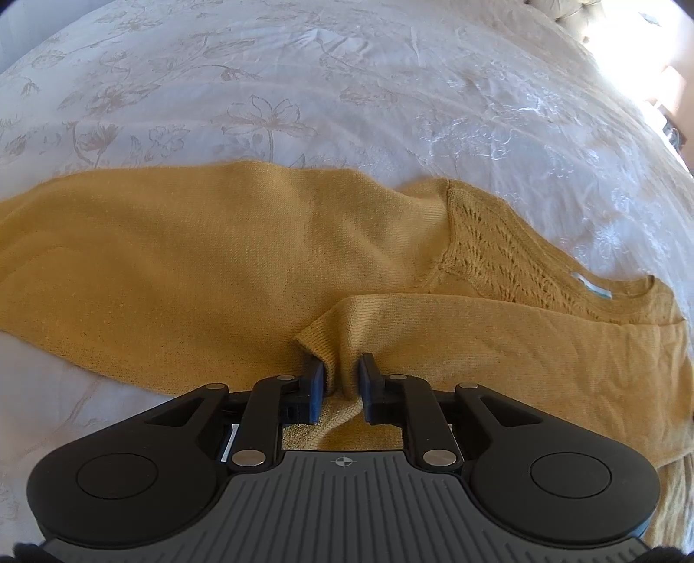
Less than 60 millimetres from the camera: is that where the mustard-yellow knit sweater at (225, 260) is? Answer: nope
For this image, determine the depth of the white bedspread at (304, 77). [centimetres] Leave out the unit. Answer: 24.8
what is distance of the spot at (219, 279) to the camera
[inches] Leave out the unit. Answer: 5.9
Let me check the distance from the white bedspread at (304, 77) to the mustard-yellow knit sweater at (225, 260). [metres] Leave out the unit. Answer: 0.204
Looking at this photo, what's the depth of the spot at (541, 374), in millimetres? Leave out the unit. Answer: 157
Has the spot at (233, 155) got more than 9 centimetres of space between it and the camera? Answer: yep
